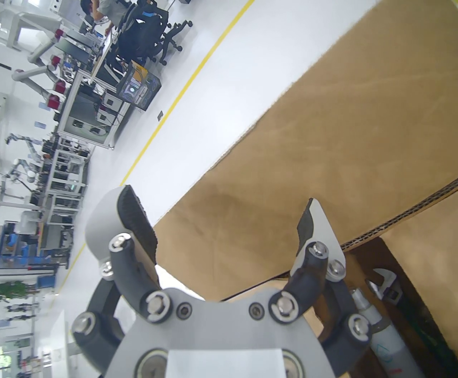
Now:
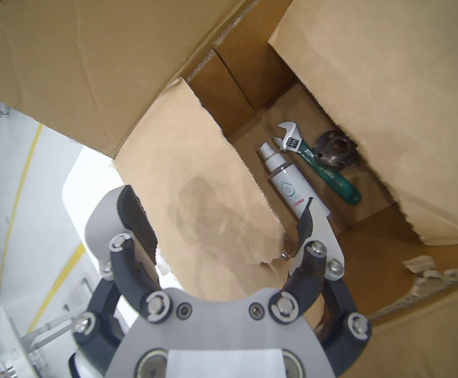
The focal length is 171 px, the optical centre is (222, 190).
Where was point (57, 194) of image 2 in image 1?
hidden
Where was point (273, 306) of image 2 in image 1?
on the gripper
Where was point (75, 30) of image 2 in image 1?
[212, 239]
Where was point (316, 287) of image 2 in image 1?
on the gripper
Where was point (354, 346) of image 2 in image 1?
on the gripper
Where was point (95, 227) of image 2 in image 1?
moved
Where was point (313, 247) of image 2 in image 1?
on the gripper
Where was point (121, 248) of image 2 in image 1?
on the gripper
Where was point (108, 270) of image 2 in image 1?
on the gripper
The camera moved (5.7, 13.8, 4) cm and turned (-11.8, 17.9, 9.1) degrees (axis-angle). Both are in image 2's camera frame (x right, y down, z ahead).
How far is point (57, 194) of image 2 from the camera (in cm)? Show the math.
Match in image 1: hidden, so can't triangulate
Depth ≈ 167.1 cm
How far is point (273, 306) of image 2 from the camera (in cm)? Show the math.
Match in image 1: it moves with the camera, so can't triangulate
Depth ≈ 5.5 cm
